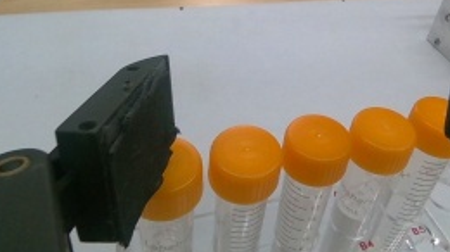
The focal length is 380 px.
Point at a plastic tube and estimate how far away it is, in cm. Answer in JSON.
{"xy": [315, 147], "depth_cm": 11.0}
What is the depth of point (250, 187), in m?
0.100
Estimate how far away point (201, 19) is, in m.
0.398
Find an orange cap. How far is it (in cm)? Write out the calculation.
Location: (244, 163)
Endpoints: (241, 204), (248, 127)
Span in pixels = √((248 - 241)² + (204 - 127)²) = 77 px
Physical span ≈ 2.2 cm
Depth = focal length · physical span / span in pixels = 380 · 2.2 / 77 = 10.9 cm
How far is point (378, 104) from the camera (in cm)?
32.0
